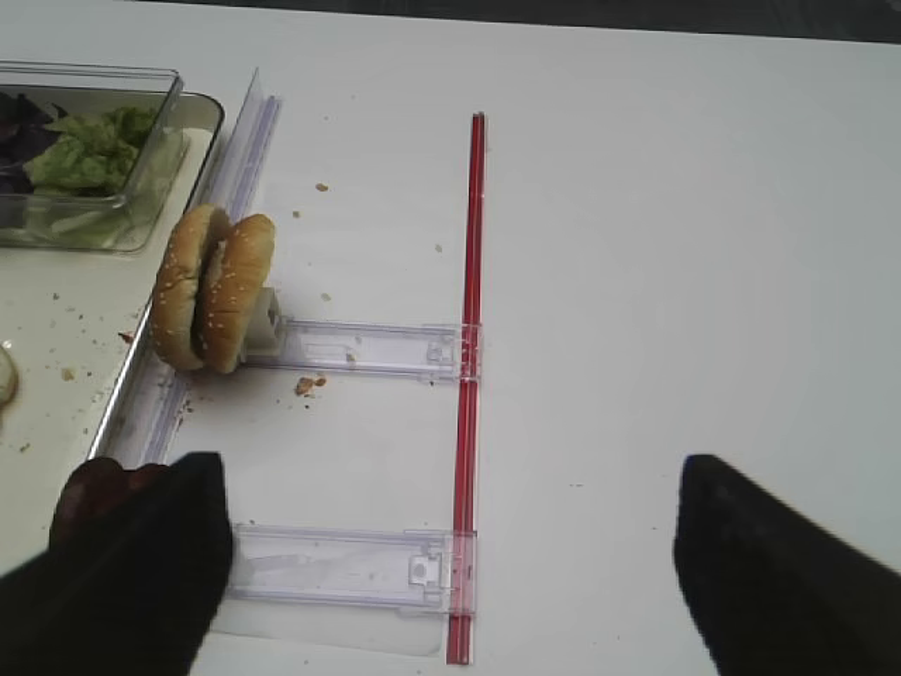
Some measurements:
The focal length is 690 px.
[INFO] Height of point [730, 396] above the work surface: 0 millimeters
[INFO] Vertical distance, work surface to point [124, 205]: 29 millimeters
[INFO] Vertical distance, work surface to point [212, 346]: 54 millimeters
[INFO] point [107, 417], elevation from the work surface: 17 millimeters
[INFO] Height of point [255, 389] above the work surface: 0 millimeters
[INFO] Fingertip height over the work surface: 226 millimeters
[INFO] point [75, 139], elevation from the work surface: 33 millimeters
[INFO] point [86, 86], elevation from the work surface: 33 millimeters
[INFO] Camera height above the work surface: 341 millimeters
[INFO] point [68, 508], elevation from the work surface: 64 millimeters
